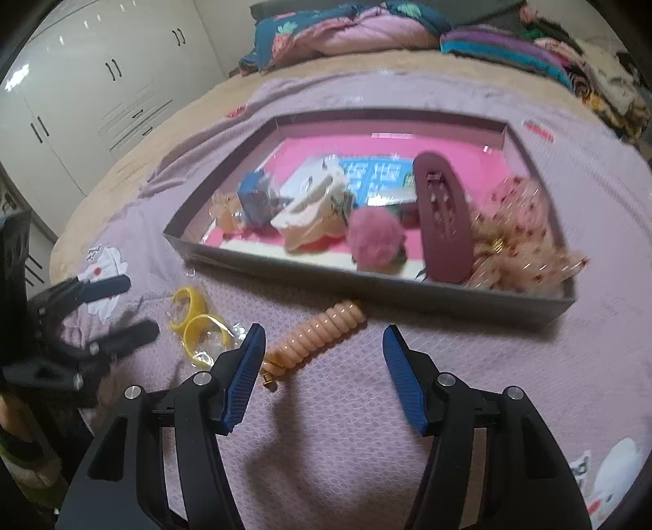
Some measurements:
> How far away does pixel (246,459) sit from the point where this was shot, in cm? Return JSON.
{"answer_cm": 10.8}
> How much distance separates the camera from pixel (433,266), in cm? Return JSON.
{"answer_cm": 13.2}
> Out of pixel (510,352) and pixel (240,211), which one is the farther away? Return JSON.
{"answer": "pixel (240,211)"}
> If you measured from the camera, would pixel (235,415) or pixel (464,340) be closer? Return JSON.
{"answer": "pixel (235,415)"}
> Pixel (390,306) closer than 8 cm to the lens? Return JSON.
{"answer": false}
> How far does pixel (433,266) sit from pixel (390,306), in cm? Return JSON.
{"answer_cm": 3.4}
